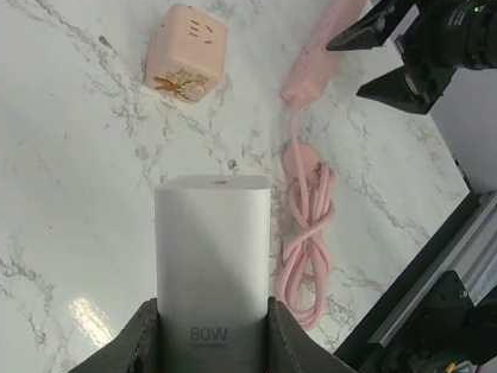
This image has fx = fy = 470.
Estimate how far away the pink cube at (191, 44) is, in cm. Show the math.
Actual span ≈ 7.6 cm
Endpoints: (172, 95), (203, 13)
Span in the image = √((203 − 172)² + (95 − 13)²) = 88 px
Distance from the camera = focal length × actual span ÷ span in the image = 470 × 7.6 ÷ 88 = 40.6 cm
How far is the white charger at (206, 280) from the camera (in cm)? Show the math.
Actual span ≈ 3.0 cm
Endpoints: (157, 280), (268, 280)
Span in the image = 268 − 157 = 111 px
Distance from the camera = focal length × actual span ÷ span in the image = 470 × 3.0 ÷ 111 = 12.7 cm
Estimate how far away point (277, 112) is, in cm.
51.5
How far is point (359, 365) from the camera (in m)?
0.520
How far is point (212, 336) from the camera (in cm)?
12.9
